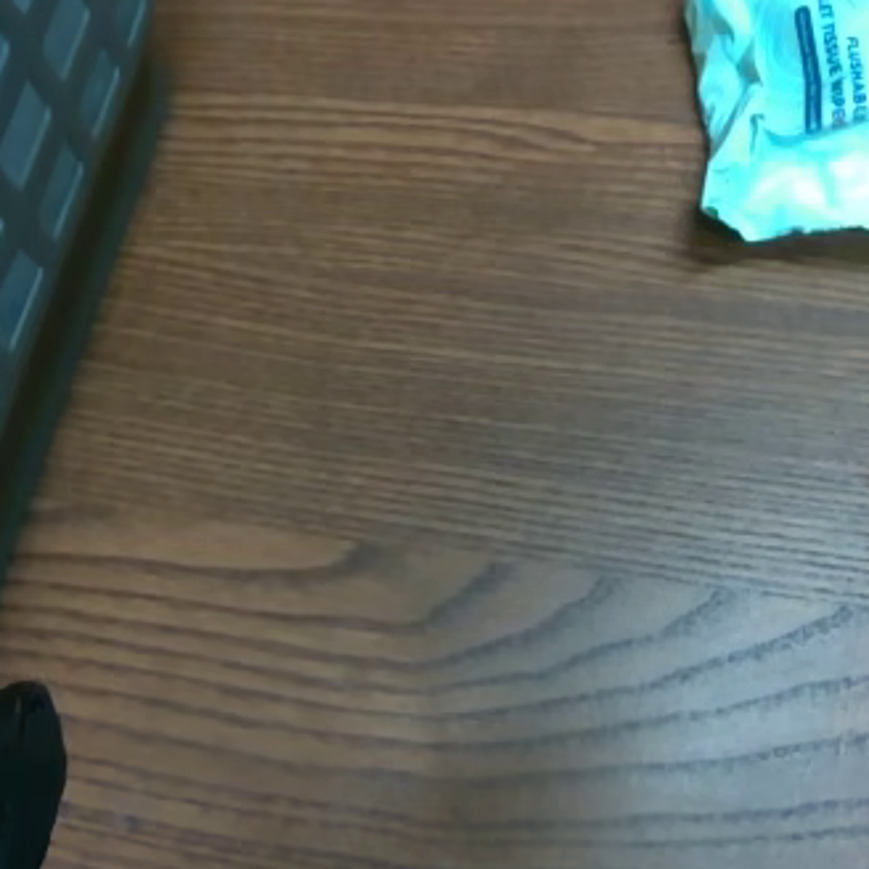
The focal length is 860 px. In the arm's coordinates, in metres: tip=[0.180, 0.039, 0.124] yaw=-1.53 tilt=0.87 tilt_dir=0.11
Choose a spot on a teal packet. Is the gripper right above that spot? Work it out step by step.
Teal packet: at (822, 147)
Where the gripper would land: (537, 773)
Offset right in the image ≈ 0.084 m
Offset up in the image ≈ 0.166 m
Image right, in the arm's axes = (cos(yaw), sin(yaw)) = (cos(-1.53), sin(-1.53)) = (0.041, -0.999)
Image up, in the arm's axes = (-sin(yaw), cos(yaw)) = (0.999, 0.041)
Move = offset right × image right + offset up × image up = 0.084 × (0.041, -0.999) + 0.166 × (0.999, 0.041) = (0.169, -0.077) m
New position = tip + move = (0.180, 0.039) + (0.169, -0.077) = (0.349, -0.038) m
Length of the move = √(0.169² + (-0.077)²) = 0.186 m
Lined up (within 0.02 m)? 0.186 ≥ 0.02, so no
